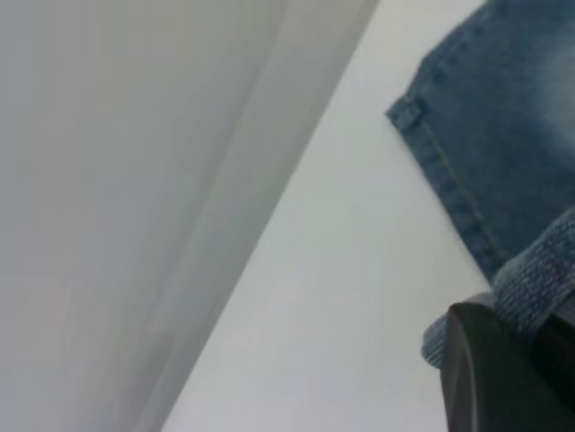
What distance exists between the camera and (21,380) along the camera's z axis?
449mm

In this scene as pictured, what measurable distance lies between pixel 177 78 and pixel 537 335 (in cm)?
35.7

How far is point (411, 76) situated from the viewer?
384 mm

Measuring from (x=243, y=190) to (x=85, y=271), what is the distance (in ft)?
0.475

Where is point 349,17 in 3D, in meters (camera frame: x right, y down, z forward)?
(0.044, -0.165, 0.443)

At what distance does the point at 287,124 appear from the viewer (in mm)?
467

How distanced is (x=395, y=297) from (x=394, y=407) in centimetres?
6.9

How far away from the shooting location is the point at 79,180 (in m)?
0.403

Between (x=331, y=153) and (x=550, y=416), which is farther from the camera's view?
(x=331, y=153)

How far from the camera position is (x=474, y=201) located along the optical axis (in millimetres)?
333

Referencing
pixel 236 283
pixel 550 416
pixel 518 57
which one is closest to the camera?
pixel 550 416

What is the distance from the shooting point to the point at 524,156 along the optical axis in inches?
12.56

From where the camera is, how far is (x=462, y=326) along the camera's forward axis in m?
0.120

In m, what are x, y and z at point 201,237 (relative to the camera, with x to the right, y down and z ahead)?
(-0.082, 0.012, 0.488)

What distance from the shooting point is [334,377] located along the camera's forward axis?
38.3 cm

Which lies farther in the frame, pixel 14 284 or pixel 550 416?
pixel 14 284

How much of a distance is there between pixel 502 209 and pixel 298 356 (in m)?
0.180

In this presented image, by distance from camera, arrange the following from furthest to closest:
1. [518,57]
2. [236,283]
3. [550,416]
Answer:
[236,283], [518,57], [550,416]

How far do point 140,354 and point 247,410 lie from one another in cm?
13.8

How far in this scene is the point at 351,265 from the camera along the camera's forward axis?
1.281 feet

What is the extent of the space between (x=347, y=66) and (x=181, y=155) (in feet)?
0.489

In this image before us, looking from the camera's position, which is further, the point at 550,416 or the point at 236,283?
the point at 236,283

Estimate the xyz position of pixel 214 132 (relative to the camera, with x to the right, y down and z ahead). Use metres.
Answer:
(-0.066, -0.075, 0.454)
